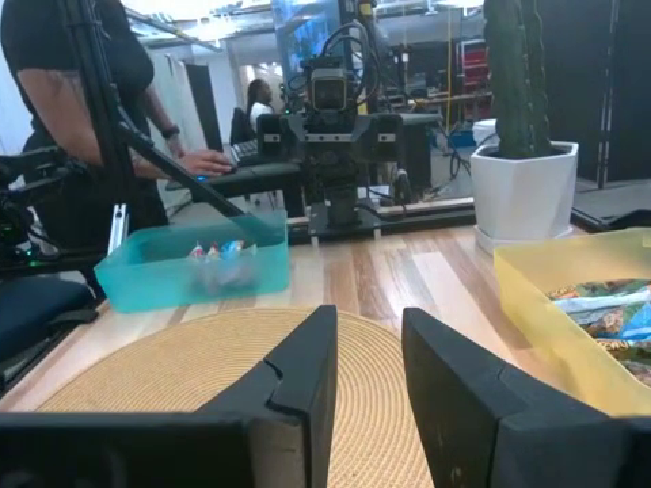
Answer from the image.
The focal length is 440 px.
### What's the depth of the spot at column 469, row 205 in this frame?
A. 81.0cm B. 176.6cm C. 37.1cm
A. 81.0cm

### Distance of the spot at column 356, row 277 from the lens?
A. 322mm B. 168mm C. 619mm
C. 619mm

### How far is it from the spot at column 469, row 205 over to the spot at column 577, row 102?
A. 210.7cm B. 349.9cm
B. 349.9cm

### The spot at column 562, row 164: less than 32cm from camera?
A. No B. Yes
A. No

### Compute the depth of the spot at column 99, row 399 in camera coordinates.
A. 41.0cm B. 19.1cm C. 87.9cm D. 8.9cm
A. 41.0cm

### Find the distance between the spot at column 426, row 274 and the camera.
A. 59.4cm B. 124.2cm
A. 59.4cm

